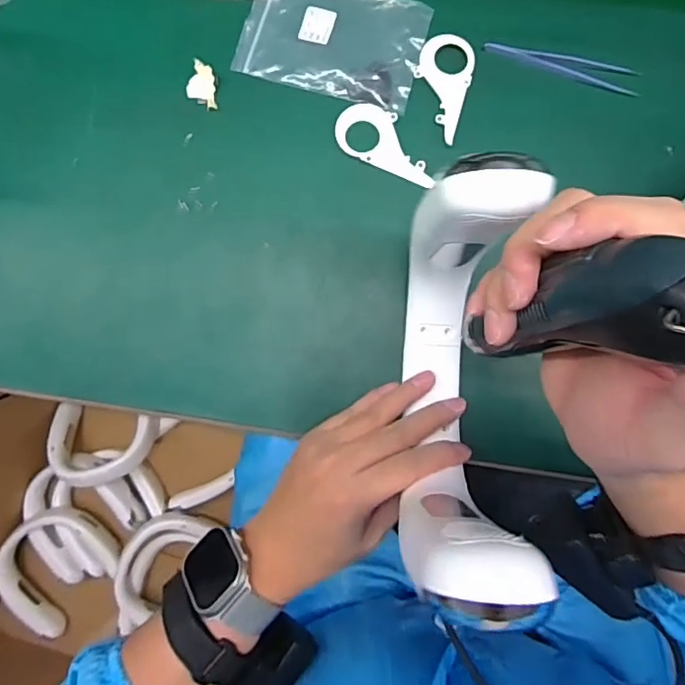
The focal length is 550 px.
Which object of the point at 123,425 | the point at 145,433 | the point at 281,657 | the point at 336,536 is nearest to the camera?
the point at 336,536

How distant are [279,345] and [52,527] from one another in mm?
951

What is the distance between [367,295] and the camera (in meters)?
0.418

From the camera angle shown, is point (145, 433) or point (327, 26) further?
point (145, 433)

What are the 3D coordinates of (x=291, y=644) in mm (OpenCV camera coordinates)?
(-33, 198, 412)

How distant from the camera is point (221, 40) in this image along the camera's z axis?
43.5 centimetres

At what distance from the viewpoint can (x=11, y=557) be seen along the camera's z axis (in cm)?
114.3

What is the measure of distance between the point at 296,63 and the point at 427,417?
0.982 ft

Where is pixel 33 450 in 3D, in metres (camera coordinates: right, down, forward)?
(-0.580, 0.190, 1.111)

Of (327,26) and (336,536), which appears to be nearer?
(336,536)

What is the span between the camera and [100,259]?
437 mm

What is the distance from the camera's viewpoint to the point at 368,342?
1.373 feet

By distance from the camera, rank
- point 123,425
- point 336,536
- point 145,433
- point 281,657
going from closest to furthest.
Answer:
point 336,536
point 281,657
point 145,433
point 123,425

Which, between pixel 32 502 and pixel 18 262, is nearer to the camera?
pixel 18 262

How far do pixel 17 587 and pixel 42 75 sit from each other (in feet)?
3.382

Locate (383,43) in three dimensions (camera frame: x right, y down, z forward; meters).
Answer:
(0.034, -0.249, 0.421)

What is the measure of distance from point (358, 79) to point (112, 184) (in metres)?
0.218

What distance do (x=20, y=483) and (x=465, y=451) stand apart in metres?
1.015

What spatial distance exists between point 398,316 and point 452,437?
9.4cm

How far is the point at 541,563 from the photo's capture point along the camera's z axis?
0.232 meters

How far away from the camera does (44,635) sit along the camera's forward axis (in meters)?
1.148

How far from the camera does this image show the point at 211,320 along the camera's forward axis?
428mm

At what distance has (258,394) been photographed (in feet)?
1.361
